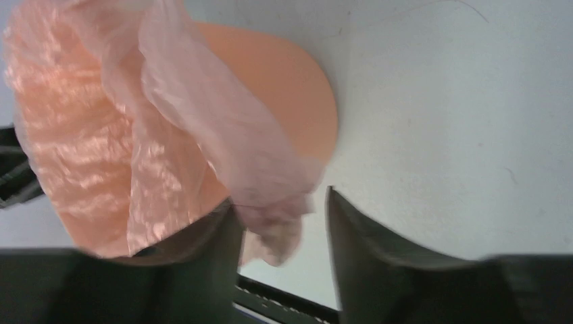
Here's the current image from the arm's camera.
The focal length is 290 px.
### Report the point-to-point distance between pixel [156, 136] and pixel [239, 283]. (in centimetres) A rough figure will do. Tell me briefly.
Approximately 50 centimeters.

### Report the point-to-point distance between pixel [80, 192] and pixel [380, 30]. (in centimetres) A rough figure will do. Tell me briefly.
Approximately 35 centimeters.

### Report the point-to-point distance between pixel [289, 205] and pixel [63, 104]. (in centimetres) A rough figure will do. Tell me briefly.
Approximately 26 centimeters.

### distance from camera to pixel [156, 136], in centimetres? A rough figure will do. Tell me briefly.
Roughly 15 centimeters.

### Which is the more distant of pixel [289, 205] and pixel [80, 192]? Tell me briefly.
Pixel [80, 192] is further away.

